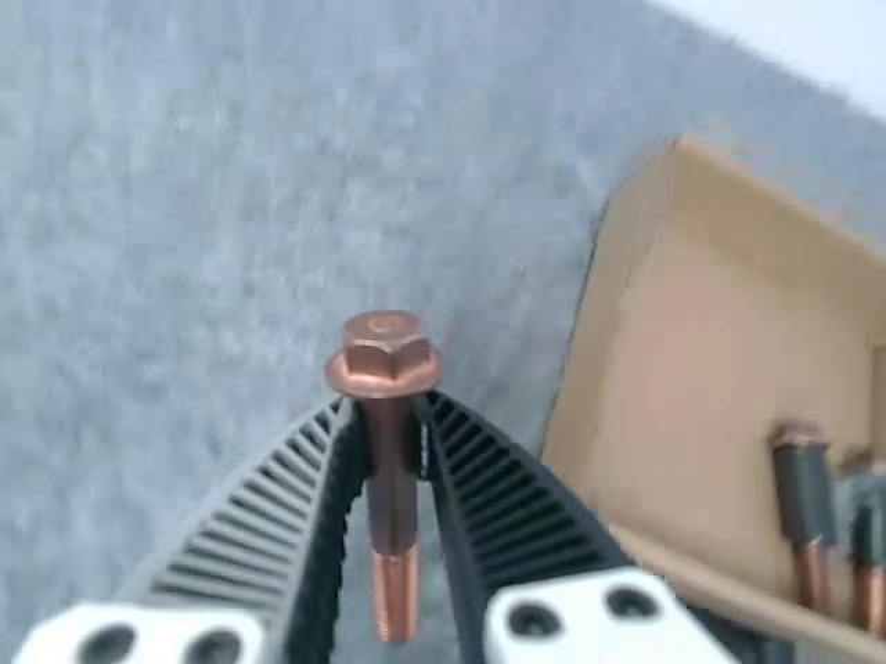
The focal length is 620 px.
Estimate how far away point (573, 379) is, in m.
0.229
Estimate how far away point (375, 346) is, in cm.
11.4
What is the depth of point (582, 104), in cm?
29.8
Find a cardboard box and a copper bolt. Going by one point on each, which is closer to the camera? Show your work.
Cardboard box: at (734, 311), depth ≈ 28.4 cm
Copper bolt: at (385, 365), depth ≈ 11.5 cm
Depths: 11.5 < 28.4
Closer to the camera: copper bolt
